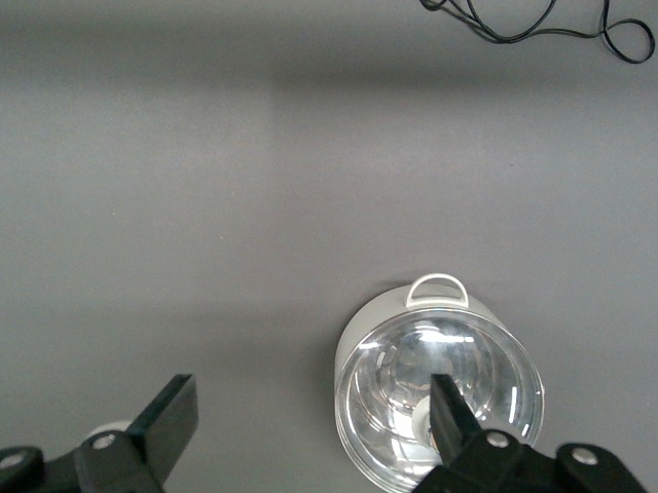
which is deeper the spot at pixel column 92, row 462 or the spot at pixel column 220, row 162
Answer:
spot at pixel column 220, row 162
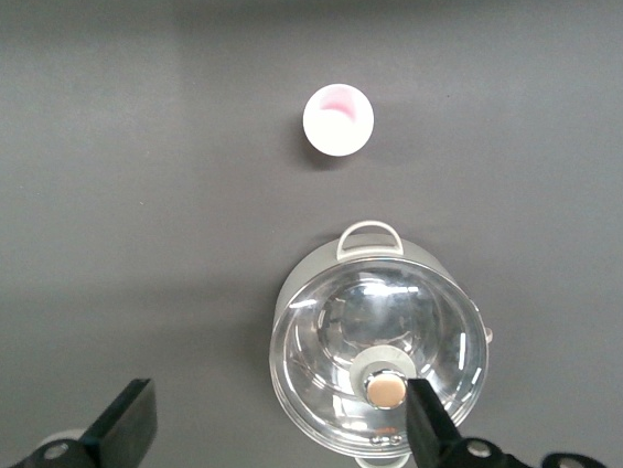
which is deeper the spot at pixel column 13, row 380 or the spot at pixel column 433, row 289
Answer:
spot at pixel column 13, row 380
